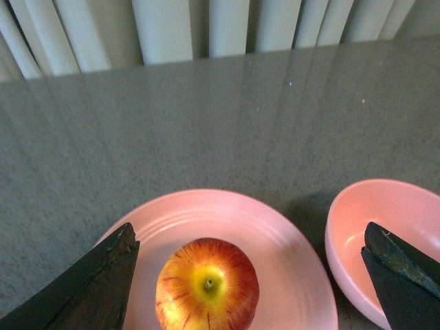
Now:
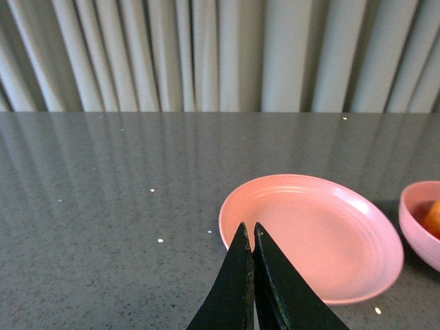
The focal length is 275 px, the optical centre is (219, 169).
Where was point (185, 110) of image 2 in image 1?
[26, 76]
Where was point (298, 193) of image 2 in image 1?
[195, 218]
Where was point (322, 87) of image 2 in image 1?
[218, 23]
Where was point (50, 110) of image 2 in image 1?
out of view
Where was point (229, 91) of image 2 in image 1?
[87, 42]
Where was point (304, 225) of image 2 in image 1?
hidden
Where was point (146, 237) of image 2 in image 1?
out of view
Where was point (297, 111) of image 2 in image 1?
[190, 57]
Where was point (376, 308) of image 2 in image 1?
out of view
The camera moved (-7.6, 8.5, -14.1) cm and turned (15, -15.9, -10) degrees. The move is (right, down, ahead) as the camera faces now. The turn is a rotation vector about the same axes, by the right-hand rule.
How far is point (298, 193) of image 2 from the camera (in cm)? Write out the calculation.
In image 1: (195, 218)
Lens distortion: small
With the camera's turn undone = (195, 218) rotated by (-15, 15.9, 10) degrees = (257, 300)
Parallax in y = 300 − 193 = 107 px
Pixels from centre = 300 − 169 = 131 px
Depth = (focal length × move down − pixels from centre × move ahead) ÷ parallax = (275 × 8.5 − 131 × (-14.1)) ÷ 107 = (2337.5 − (-1847.1)) ÷ 107 = 4184.6 ÷ 107 = 39.1 cm
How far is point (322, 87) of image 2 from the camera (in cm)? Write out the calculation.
In image 1: (218, 23)
Lens distortion: small
With the camera's turn undone = (218, 23) rotated by (-15, 15.9, 10) degrees = (311, 110)
Parallax in y = 110 − 87 = 23 px
Pixels from centre = 110 − 169 = -59 px
Depth = (focal length × move down − pixels from centre × move ahead) ÷ parallax = (275 × 8.5 − (-59) × (-14.1)) ÷ 23 = (2337.5 − 831.9) ÷ 23 = 1505.6 ÷ 23 = 65.5 cm
